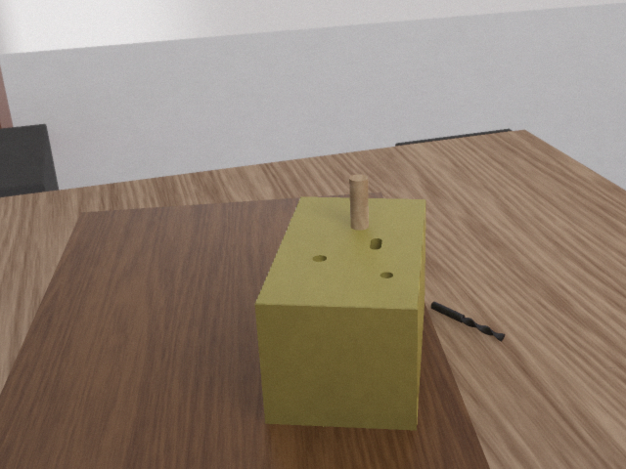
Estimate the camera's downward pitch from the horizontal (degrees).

25°

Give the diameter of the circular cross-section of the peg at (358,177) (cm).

1.1 centimeters

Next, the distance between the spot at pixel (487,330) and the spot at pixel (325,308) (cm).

14.6 centimeters

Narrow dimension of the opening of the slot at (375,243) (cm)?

0.6 centimeters

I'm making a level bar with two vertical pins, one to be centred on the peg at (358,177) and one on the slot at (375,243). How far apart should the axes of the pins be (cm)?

2.5 centimeters

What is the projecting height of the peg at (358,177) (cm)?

3.1 centimeters

